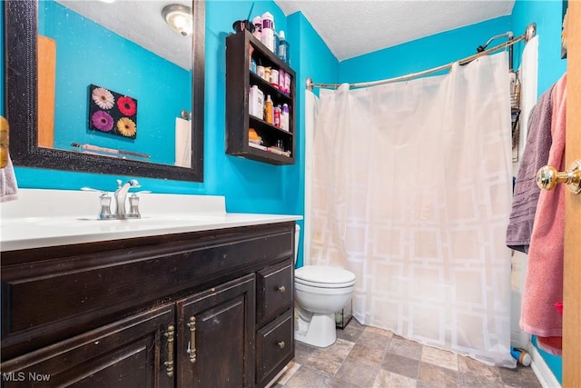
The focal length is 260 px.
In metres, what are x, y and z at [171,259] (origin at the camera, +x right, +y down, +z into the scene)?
(-0.35, 0.19, 0.75)

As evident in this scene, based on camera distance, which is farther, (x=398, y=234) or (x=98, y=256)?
(x=398, y=234)

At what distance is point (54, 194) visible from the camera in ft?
2.88

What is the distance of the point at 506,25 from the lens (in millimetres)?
2082

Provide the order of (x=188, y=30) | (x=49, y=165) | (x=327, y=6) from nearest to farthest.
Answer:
1. (x=49, y=165)
2. (x=188, y=30)
3. (x=327, y=6)

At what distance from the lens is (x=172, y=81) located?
131 centimetres

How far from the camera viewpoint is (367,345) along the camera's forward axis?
1688 mm

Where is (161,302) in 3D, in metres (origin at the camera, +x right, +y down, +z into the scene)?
(-0.37, 0.31, 0.74)

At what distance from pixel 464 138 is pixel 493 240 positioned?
25.9 inches

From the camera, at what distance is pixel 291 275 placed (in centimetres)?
134

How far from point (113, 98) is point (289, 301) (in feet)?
4.05

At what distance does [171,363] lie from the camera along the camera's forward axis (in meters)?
0.74

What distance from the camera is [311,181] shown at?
6.95 feet

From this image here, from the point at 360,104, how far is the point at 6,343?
2.13 meters

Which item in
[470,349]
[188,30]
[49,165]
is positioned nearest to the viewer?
[49,165]

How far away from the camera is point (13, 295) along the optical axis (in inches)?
18.7

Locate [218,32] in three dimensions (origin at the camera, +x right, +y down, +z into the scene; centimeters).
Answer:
(-43, -96, 152)

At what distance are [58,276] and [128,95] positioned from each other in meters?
0.89

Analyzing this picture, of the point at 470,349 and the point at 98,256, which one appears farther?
the point at 470,349

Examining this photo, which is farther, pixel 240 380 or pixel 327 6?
pixel 327 6

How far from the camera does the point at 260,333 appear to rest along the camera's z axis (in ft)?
3.67

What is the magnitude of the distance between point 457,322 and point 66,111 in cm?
232

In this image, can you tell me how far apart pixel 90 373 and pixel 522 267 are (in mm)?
2112
